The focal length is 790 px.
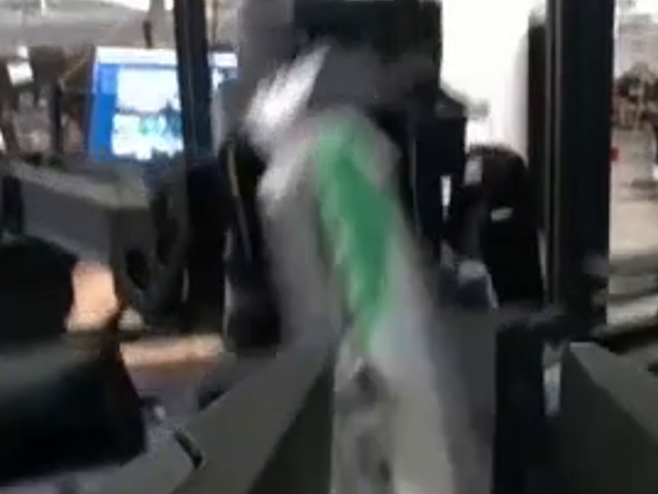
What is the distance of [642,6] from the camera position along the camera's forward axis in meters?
5.563

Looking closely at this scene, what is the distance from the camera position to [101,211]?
1.241 feet

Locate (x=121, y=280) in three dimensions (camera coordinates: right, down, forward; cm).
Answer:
(-8.6, 1.4, 33.8)

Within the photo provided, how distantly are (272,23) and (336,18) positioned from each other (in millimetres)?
22

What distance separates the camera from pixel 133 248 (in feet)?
1.086

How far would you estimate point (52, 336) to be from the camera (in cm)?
53.6

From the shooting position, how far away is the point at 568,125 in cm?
50.6

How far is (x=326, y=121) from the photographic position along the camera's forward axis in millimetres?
179

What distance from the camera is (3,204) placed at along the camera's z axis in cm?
46.7

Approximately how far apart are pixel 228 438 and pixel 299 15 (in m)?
0.189

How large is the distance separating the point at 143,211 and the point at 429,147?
0.529 ft

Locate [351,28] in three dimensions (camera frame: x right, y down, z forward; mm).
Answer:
(7, -67, 244)

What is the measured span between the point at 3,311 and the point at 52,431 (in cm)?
36.7

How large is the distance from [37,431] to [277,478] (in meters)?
0.124

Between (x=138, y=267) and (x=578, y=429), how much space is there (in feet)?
0.854

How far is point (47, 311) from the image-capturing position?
1.747 feet

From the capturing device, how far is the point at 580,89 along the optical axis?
50.0 centimetres

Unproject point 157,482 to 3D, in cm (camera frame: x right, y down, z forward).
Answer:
(-1.4, 2.0, 6.8)
